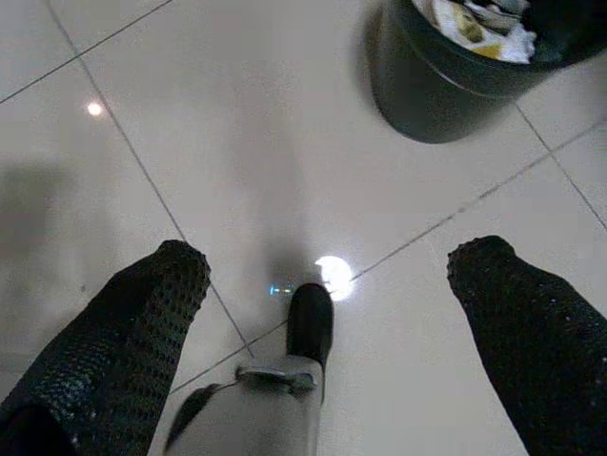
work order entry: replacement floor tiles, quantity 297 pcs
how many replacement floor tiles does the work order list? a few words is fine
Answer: 297 pcs
What distance is there between the surface at 424,440 and the surface at 372,127?
Answer: Roughly 492 mm.
Estimate, in the real 3D scene, the distance from the surface at 524,35 to the surface at 85,360.
Answer: Roughly 629 mm.
how far the surface at 80,321 from the bin seen at 437,85
Answer: Roughly 445 mm.
From the camera's point of view, is the bin seen at 437,85 or the surface at 354,76 farther away?
Answer: The surface at 354,76.
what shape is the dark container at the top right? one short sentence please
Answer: it's a round, bucket-like shape with an open top.
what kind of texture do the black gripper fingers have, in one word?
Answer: bumpy
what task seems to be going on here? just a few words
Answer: maybe putting trash in a bin
